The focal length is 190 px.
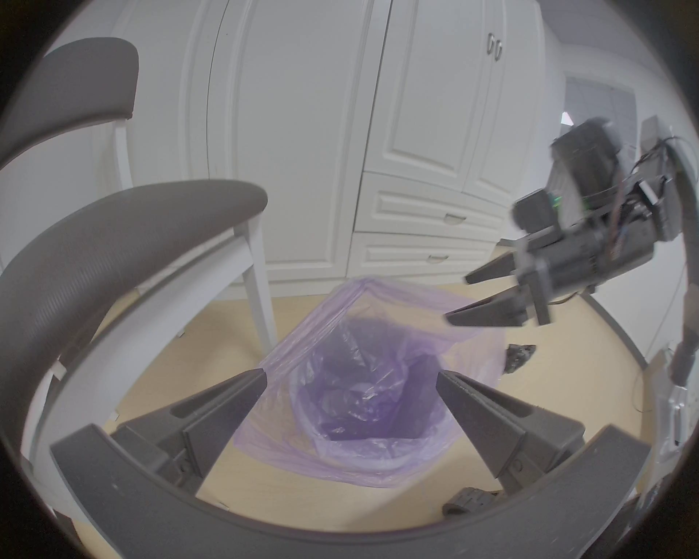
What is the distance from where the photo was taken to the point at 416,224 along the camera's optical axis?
62.0cm

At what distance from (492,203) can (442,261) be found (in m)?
0.341

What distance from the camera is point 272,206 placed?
1.532 ft

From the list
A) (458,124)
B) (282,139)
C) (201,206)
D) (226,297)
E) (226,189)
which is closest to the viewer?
(201,206)

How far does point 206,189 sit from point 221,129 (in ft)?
1.155

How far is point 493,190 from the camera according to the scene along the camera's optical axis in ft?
2.044

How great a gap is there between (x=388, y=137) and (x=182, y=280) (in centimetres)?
55.1

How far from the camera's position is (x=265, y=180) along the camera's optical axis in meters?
0.420

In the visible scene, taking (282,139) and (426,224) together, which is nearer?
(282,139)

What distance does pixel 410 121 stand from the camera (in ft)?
1.352

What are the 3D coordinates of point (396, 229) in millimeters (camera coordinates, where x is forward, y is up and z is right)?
(615, 173, 158)

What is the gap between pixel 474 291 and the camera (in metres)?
0.892

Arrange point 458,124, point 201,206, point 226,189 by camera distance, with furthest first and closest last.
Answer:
point 458,124, point 226,189, point 201,206

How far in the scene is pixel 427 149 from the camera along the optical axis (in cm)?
47.4

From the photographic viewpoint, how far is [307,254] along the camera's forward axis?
58.8 centimetres

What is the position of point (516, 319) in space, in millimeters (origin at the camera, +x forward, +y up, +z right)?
(111, -30, 124)

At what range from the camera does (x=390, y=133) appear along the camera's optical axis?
42.5 cm

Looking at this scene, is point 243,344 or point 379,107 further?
point 243,344

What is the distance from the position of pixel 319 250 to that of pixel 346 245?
89 millimetres

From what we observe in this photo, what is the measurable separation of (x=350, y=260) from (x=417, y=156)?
15.64 inches

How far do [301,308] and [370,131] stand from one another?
582 mm

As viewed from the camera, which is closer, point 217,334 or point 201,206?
point 201,206

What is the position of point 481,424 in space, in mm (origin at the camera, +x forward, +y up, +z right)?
(51, -55, 51)
